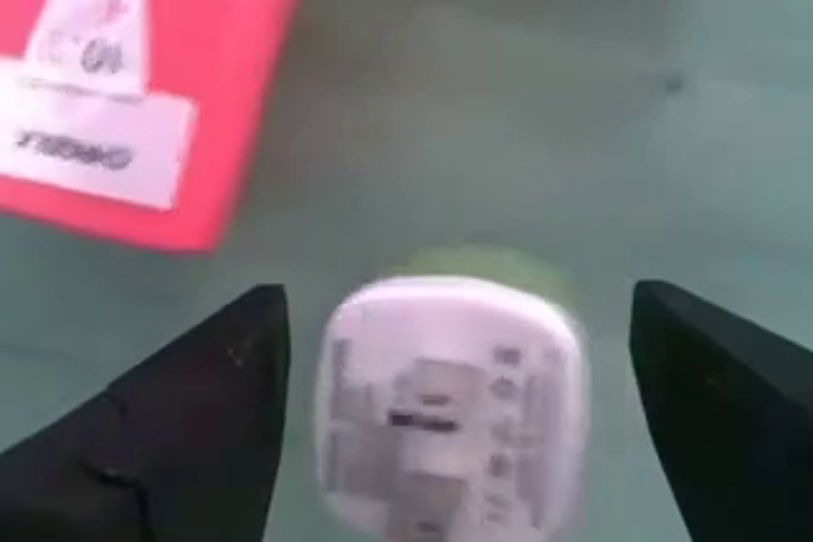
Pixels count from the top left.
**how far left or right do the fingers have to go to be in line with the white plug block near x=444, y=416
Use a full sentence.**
Measured left/right from the fingertips, the white plug block near x=444, y=416 sits 0.5 centimetres left.

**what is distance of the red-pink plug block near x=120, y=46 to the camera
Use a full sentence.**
The camera is separated from the red-pink plug block near x=120, y=46 by 8.5 centimetres.

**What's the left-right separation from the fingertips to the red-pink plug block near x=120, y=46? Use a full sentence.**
The lateral offset of the red-pink plug block near x=120, y=46 from the gripper fingertips is 3.9 centimetres left.

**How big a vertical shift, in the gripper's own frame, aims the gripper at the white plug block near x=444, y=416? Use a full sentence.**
The gripper's vertical error to the white plug block near x=444, y=416, expressed in its own frame, is 0.2 centimetres down.

